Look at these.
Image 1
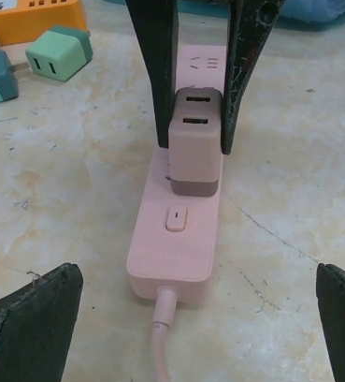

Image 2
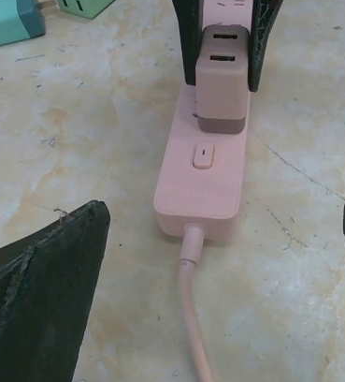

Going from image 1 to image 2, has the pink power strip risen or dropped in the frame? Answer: risen
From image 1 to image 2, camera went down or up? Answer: down
